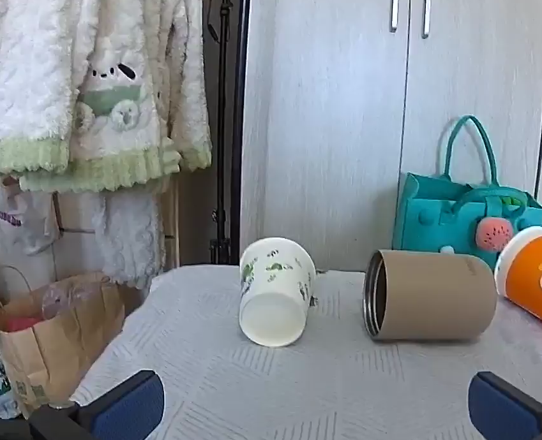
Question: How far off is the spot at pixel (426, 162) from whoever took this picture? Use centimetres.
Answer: Roughly 102.3 centimetres.

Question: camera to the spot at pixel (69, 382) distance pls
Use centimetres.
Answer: Roughly 90.9 centimetres.

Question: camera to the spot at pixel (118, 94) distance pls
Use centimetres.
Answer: Roughly 69.6 centimetres.

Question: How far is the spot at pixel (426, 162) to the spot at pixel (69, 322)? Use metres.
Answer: Roughly 0.849 metres.

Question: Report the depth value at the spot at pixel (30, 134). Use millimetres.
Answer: Roughly 570 millimetres.

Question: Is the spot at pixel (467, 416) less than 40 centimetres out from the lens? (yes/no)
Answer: Yes.

